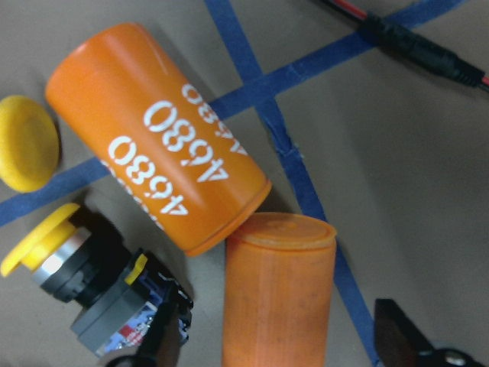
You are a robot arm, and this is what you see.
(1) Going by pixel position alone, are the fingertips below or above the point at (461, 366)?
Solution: above
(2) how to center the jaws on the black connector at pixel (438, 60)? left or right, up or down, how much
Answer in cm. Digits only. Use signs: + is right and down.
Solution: (7.3, -11.2)
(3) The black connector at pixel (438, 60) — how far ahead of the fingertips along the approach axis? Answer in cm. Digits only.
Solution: 1.0
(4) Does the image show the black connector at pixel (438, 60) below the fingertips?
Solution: no
